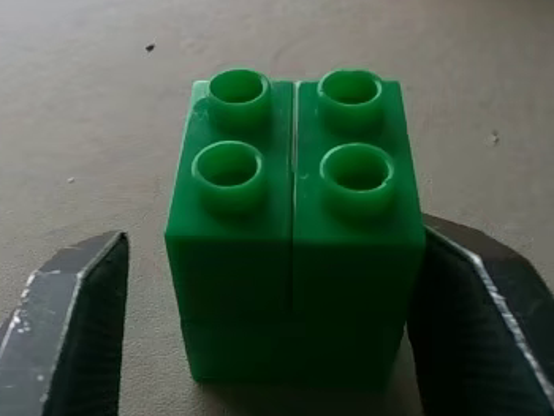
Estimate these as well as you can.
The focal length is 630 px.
Compute the real length of the green cube seen at <293, 223>. [mm] A rough figure will do.
Answer:
About 48 millimetres
open gripper how much for the green cube seen at <293, 223>? [mm] A rough figure will do.
Answer:
About 33 millimetres
